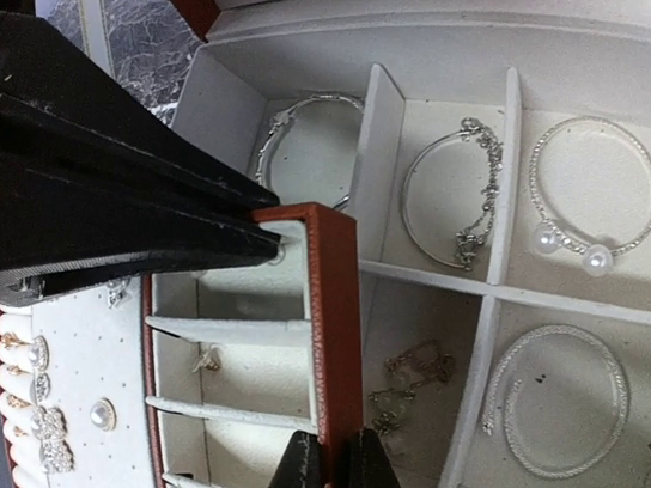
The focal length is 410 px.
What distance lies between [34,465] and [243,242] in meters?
0.175

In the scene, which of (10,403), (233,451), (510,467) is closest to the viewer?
(233,451)

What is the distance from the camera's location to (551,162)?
0.146 meters

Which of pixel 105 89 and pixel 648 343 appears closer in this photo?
pixel 105 89

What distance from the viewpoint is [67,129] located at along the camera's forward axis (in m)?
0.063

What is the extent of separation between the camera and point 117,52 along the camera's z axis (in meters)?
0.323

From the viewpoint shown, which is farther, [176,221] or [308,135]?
[308,135]

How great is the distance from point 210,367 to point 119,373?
1.20 inches

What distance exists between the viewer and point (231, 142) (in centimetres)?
19.9

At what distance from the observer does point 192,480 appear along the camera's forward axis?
0.103m

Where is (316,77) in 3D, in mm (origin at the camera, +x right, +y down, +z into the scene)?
(-4, -77, 179)

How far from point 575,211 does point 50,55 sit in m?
0.171

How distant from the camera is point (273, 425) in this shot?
9.4cm

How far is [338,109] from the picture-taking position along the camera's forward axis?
19.4 cm

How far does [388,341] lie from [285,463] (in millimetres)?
97

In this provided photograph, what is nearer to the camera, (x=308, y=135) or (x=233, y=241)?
(x=233, y=241)

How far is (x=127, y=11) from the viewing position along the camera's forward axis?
334 mm

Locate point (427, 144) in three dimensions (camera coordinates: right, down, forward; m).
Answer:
(0.045, -0.044, 0.172)

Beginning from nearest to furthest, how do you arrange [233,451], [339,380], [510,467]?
[339,380], [233,451], [510,467]

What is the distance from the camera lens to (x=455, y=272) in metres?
0.159

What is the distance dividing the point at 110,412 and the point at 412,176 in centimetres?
14.9

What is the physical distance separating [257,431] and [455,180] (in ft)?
0.403

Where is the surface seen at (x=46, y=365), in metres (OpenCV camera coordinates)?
(-0.118, 0.051, 0.140)
